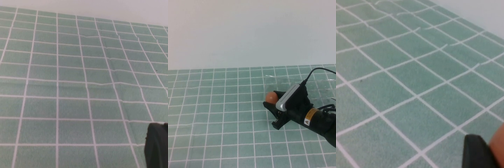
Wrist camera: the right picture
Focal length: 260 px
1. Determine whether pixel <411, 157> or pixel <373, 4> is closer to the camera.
pixel <411, 157>
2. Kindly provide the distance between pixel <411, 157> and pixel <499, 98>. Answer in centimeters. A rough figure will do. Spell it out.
eleven centimetres
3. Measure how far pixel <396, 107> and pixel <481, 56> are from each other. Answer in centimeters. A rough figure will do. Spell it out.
fourteen centimetres
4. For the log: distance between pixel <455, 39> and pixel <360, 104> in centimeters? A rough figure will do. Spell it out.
seventeen centimetres
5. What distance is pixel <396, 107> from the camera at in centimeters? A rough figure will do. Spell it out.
twenty-two centimetres
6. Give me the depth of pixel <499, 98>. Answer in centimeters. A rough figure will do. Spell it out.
twenty-five centimetres
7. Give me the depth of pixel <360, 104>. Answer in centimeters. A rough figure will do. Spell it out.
twenty-two centimetres
